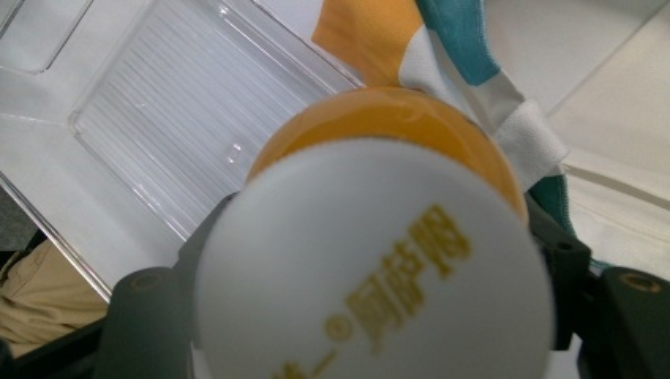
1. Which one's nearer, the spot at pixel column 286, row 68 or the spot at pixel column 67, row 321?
the spot at pixel column 286, row 68
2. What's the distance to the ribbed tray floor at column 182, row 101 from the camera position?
about 24.7 centimeters
